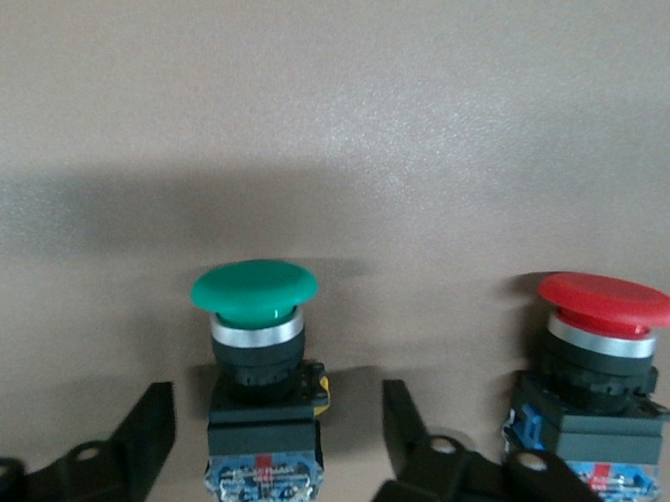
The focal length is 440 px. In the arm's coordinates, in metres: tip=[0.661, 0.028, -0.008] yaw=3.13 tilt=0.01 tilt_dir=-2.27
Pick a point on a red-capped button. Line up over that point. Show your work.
Red-capped button: pixel (607, 307)
Going straight down, the gripper lands at: (277, 396)
Error right in the image ≈ 0.100 m
Error up in the image ≈ 0.041 m
Image right, in the arm's axes = (cos(yaw), sin(yaw)) = (cos(3.13), sin(3.13)) = (-1.000, 0.012)
Image up, in the arm's axes = (-sin(yaw), cos(yaw)) = (-0.012, -1.000)
Move = error right · image right + error up · image up = 0.100 · (-1.000, 0.012) + 0.041 · (-0.012, -1.000) = (-0.100, -0.040) m
Target = tip + move = (0.661, 0.028) + (-0.100, -0.040) = (0.561, -0.012) m
Length of the move = √((-0.100)² + (-0.040)²) = 0.108 m
Lined up to begin with (within 0.02 m)? 0.108 ≥ 0.02, so no
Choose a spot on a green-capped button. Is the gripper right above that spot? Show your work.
Green-capped button: pixel (254, 295)
Going straight down, the gripper lands at: (277, 396)
Error right in the image ≈ -0.005 m
Error up in the image ≈ 0.046 m
Image right, in the arm's axes = (cos(yaw), sin(yaw)) = (cos(3.13), sin(3.13)) = (-1.000, 0.012)
Image up, in the arm's axes = (-sin(yaw), cos(yaw)) = (-0.012, -1.000)
Move = error right · image right + error up · image up = -0.005 · (-1.000, 0.012) + 0.046 · (-0.012, -1.000) = (0.004, -0.046) m
Target = tip + move = (0.661, 0.028) + (0.004, -0.046) = (0.665, -0.018) m
Length of the move = √(0.004² + (-0.046)²) = 0.046 m
Lined up (within 0.02 m)? 0.046 ≥ 0.02, so no
